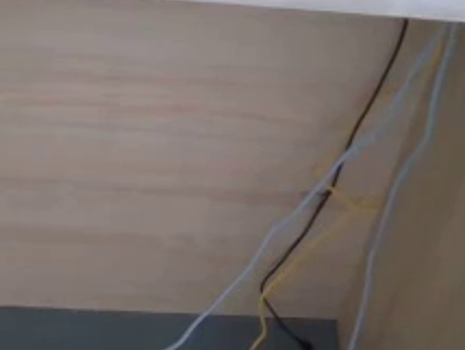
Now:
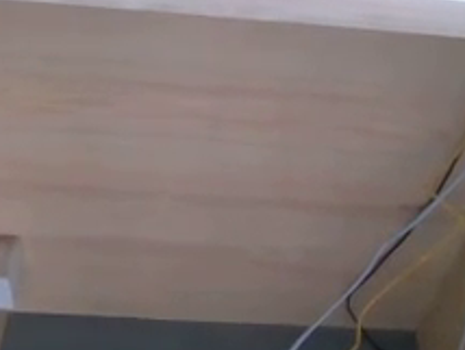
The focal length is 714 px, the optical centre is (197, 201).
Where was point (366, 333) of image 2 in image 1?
[280, 321]
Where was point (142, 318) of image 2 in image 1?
[59, 307]
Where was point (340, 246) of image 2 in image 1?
[245, 234]
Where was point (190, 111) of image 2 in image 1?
[74, 98]
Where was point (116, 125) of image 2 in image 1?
[3, 112]
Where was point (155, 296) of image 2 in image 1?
[70, 285]
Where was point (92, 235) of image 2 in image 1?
out of view
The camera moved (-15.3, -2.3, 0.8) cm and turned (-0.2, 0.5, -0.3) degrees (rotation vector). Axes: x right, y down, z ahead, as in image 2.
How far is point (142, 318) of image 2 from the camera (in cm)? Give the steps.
In image 1: (59, 307)
Lens distortion: small
Corrected for the turn = (59, 307) rotated by (0.2, -0.5, 0.3) degrees = (52, 304)
Parallax in x = 52 - 142 = -90 px
Pixels from centre = 52 - 197 = -145 px
Depth = (focal length * move right - pixels from centre * move ahead) / parallax = (714 * (-15.3) - (-145) * 0.8) / (-90) = (-10924.2 - (-116)) / (-90) = -10808.2 / (-90) = 120.1 cm
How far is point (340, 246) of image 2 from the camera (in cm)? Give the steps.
In image 1: (245, 234)
Lens distortion: small
Corrected for the turn = (245, 234) rotated by (0.2, -0.5, 0.3) degrees = (239, 232)
Parallax in x = 239 - 340 = -101 px
Pixels from centre = 239 - 197 = 42 px
Depth = (focal length * move right - pixels from centre * move ahead) / parallax = (714 * (-15.3) - 42 * 0.8) / (-101) = (-10924.2 - 33.6) / (-101) = -10957.8 / (-101) = 108.5 cm
